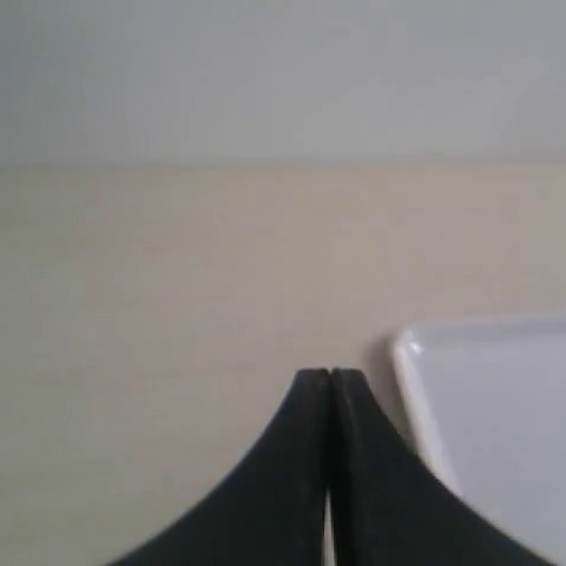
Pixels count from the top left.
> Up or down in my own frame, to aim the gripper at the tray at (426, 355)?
Shift down.
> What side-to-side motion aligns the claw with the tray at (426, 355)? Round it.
From here, 6 centimetres to the right.
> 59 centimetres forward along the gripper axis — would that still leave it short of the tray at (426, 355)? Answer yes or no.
No
